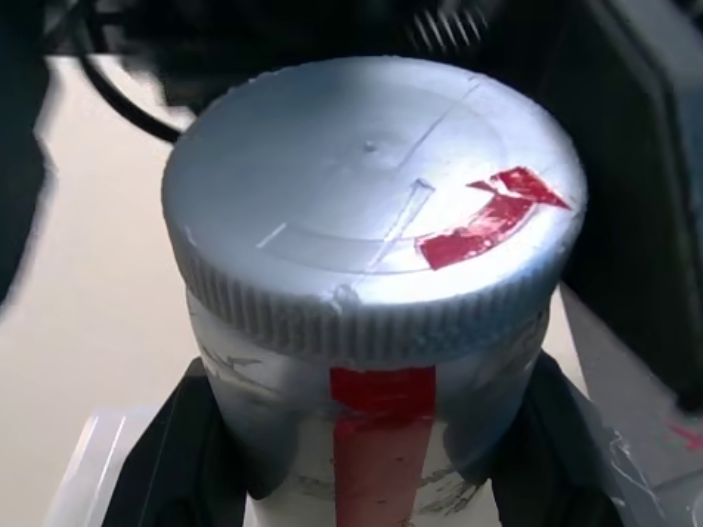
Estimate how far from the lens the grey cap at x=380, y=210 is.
0.076 meters
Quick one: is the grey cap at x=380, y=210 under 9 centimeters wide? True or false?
true
